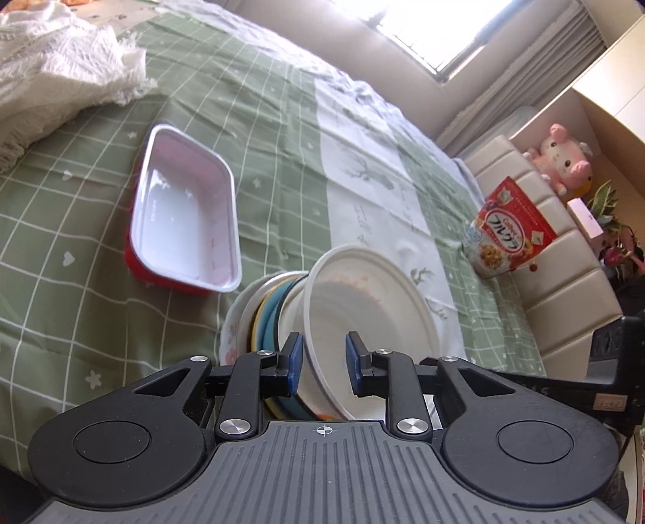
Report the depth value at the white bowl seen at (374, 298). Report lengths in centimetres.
23.8 cm.
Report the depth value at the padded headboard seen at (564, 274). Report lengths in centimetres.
79.5 cm.
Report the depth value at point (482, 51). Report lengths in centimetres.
157.9 cm.
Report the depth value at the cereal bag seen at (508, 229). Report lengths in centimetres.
70.8 cm.
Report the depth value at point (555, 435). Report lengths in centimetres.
4.5 cm.
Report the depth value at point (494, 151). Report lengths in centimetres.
130.7 cm.
